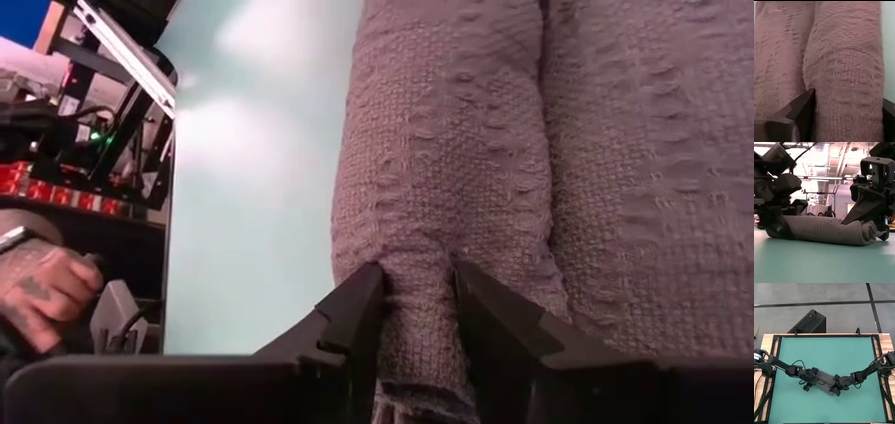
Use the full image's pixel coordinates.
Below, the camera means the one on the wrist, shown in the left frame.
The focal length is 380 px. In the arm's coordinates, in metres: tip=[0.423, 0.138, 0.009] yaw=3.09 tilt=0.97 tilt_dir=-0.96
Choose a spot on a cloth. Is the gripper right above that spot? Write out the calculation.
Cloth: pixel (448, 177)
Going straight down, the gripper lands at: (414, 278)
Gap right in the image ≈ 0.013 m
Gap up in the image ≈ 0.028 m
Image right, in the arm's axes = (cos(yaw), sin(yaw)) = (cos(3.09), sin(3.09)) = (-0.999, 0.052)
Image up, in the arm's axes = (-sin(yaw), cos(yaw)) = (-0.052, -0.999)
Move = gap right × image right + gap up × image up = 0.013 × (-0.999, 0.052) + 0.028 × (-0.052, -0.999) = (-0.014, -0.027) m
New position = tip + move = (0.423, 0.138) + (-0.014, -0.027) = (0.409, 0.111) m
Length of the move = √((-0.014)² + (-0.027)²) = 0.030 m
Lined up (within 0.02 m)? 0.030 ≥ 0.02, so no
